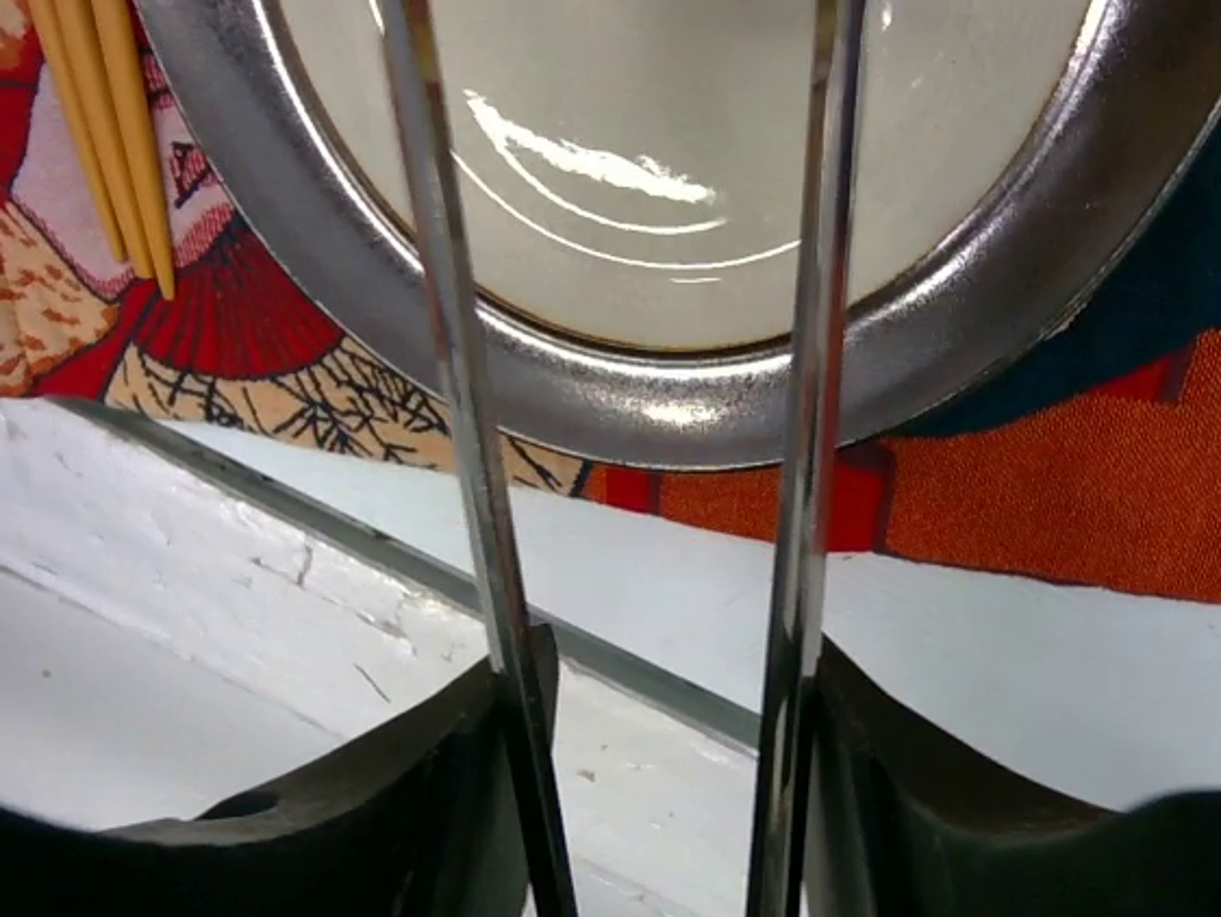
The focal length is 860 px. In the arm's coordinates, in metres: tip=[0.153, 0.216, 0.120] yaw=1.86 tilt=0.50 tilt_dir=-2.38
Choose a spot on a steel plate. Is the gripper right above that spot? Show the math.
Steel plate: pixel (1156, 66)
Going straight down, the gripper lands at: (763, 461)
Offset right in the picture ≈ 0.075 m
Offset up in the picture ≈ 0.090 m
Picture right, in the arm's axes = (cos(yaw), sin(yaw)) = (cos(1.86), sin(1.86)) = (-0.285, 0.958)
Picture up, in the arm's axes = (-sin(yaw), cos(yaw)) = (-0.958, -0.285)
Move = offset right · picture right + offset up · picture up = 0.075 · (-0.285, 0.958) + 0.090 · (-0.958, -0.285) = (-0.108, 0.046) m
Target = tip + move = (0.153, 0.216) + (-0.108, 0.046) = (0.045, 0.262) m
Distance to move = √((-0.108)² + 0.046²) = 0.117 m
Lined up (within 0.02 m)? 0.117 ≥ 0.02, so no
